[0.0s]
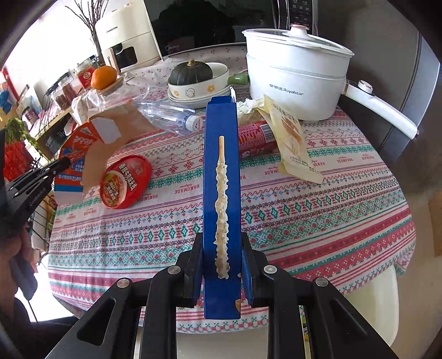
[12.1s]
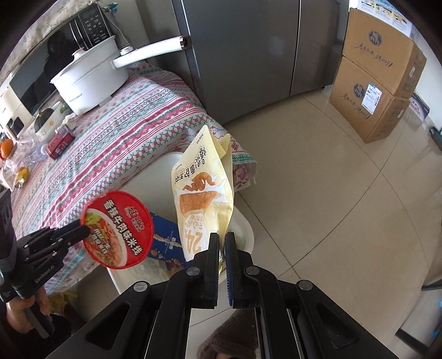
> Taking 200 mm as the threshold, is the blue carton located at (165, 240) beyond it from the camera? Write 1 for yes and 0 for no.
1
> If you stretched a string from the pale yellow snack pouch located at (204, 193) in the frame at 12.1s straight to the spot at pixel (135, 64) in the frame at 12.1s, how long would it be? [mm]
It's about 698 mm.
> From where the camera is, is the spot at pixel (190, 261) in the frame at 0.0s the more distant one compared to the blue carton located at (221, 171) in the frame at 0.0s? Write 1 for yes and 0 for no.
0
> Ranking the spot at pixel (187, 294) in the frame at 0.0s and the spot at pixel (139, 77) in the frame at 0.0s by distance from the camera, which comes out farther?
That's the spot at pixel (139, 77) in the frame at 0.0s.
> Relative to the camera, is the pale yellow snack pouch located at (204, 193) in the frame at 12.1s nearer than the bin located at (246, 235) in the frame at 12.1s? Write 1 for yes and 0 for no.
1
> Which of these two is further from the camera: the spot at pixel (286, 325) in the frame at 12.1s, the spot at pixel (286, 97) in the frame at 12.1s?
The spot at pixel (286, 97) in the frame at 12.1s, it's more distant.
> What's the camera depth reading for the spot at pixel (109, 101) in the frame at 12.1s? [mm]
I'd estimate 348 mm.
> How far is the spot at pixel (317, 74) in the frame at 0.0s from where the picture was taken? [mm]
201 mm.
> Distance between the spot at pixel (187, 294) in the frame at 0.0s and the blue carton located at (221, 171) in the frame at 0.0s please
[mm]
76 mm or so.
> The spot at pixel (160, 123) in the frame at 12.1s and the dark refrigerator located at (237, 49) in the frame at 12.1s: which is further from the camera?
The dark refrigerator located at (237, 49) in the frame at 12.1s is the farther one.
